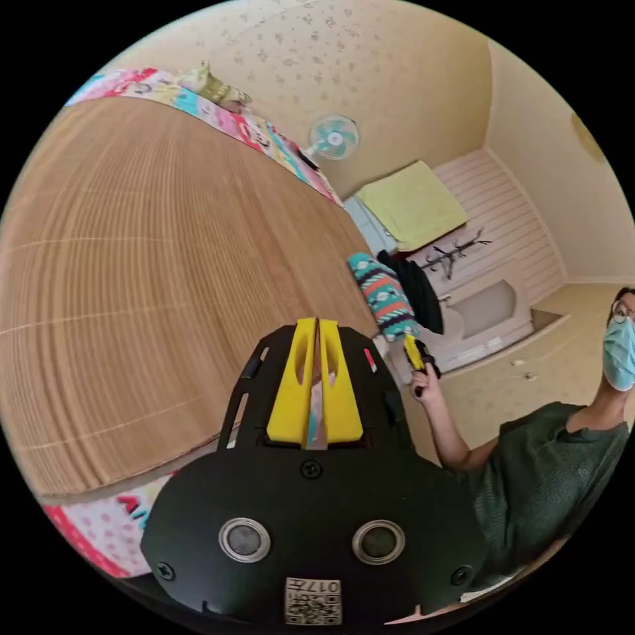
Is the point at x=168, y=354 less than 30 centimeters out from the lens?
Yes.
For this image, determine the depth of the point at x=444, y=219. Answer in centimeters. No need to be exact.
165 centimeters.
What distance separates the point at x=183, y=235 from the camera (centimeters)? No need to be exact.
19 centimeters.
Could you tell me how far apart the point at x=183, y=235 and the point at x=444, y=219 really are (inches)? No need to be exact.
95 inches.
